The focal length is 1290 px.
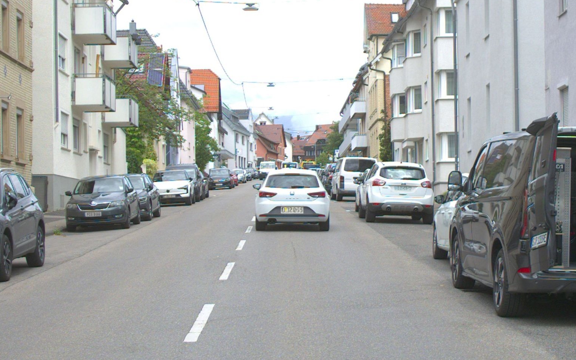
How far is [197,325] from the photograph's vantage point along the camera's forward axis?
41.2 feet

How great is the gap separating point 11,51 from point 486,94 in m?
15.5

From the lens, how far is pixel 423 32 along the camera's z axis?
6357cm

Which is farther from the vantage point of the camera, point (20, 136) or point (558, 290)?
point (20, 136)

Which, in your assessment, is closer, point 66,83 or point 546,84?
point 546,84

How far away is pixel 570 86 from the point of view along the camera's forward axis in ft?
97.4

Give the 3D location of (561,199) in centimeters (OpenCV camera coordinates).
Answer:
(249, 17, 1180)

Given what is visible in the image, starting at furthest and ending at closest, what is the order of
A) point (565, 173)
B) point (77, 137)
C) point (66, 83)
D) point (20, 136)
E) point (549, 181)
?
point (77, 137) → point (66, 83) → point (20, 136) → point (565, 173) → point (549, 181)

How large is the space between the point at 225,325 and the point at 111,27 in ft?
131

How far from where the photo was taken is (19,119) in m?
39.5

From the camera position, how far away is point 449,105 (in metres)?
57.1

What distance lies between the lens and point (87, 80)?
5132 centimetres

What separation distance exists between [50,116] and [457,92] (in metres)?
18.8

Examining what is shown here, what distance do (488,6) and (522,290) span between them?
1167 inches

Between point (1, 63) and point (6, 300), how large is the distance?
21587 mm

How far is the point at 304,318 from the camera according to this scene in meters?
13.2

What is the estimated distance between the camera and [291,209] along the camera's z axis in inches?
1133

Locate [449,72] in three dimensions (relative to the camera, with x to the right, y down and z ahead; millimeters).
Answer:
(7221, -4775, 57777)

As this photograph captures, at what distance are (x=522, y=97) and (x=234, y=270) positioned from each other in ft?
62.8

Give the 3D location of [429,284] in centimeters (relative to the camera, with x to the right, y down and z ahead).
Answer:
(186, 136, 1692)

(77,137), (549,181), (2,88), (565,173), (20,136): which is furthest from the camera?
(77,137)

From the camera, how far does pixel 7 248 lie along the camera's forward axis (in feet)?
59.4

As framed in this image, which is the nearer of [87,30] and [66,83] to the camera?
[66,83]
